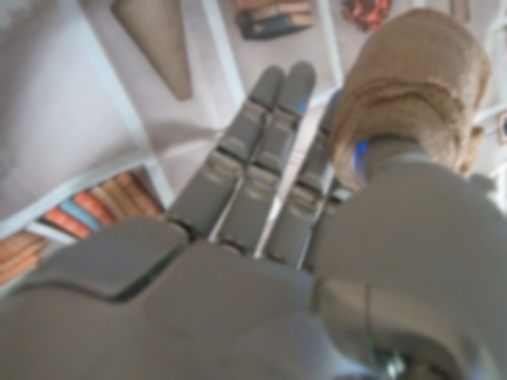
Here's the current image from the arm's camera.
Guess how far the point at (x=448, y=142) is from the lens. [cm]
Its depth is about 8.1 cm.

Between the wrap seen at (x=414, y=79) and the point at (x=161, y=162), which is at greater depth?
The point at (x=161, y=162) is further away.

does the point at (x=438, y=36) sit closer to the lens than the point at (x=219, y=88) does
Yes

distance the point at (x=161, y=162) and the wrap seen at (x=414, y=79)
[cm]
Roughly 37.8 cm.

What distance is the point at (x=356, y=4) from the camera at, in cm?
That's 41.6 cm.

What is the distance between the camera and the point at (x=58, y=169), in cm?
Somewhere near 39.9 cm.

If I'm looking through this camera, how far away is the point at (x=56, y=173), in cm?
That's 40.0 cm.

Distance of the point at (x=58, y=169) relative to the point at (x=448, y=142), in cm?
The distance is about 44.6 cm.

